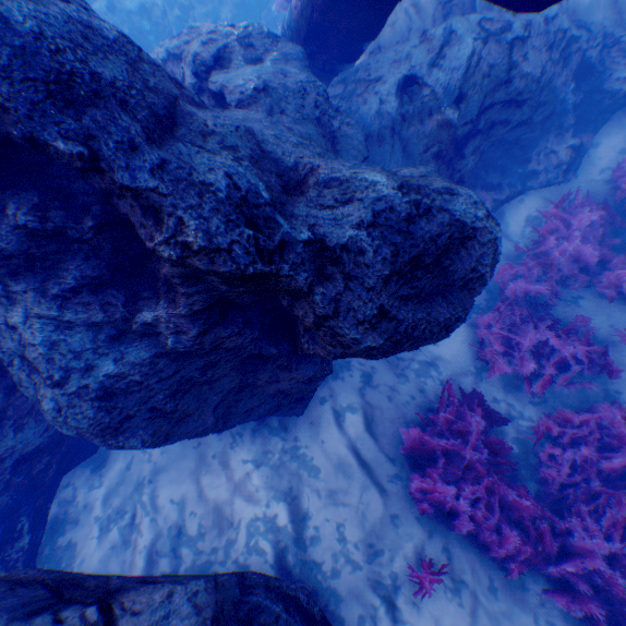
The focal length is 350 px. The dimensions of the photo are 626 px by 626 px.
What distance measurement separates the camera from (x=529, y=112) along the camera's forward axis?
257 inches

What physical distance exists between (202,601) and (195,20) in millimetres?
16608

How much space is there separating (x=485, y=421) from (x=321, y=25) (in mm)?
6729

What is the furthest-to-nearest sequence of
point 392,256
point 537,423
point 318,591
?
point 537,423
point 318,591
point 392,256

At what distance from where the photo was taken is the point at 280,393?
4937mm

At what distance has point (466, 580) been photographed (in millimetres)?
4308

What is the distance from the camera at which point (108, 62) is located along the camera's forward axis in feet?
9.65

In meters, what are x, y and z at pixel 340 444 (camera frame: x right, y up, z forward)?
(0.43, -2.03, 5.38)

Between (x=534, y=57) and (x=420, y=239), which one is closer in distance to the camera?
(x=420, y=239)

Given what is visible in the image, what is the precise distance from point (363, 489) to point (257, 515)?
1.53 metres

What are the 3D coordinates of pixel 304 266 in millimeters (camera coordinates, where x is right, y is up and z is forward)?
(-71, 401, 3041)

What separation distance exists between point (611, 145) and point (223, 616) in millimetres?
10206

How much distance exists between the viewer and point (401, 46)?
6135 mm

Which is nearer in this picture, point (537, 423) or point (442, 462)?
point (442, 462)

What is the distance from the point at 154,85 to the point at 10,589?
433 cm

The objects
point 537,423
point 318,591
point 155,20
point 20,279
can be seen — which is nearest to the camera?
point 20,279

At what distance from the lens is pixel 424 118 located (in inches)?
234

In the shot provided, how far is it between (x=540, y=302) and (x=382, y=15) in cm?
560

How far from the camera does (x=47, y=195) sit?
10.9ft

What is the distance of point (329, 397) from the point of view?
583 cm

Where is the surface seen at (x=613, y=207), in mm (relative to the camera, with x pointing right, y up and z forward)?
(5986, 2092, 6961)

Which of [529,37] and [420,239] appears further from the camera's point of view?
[529,37]

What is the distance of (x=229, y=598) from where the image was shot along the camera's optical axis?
327 cm
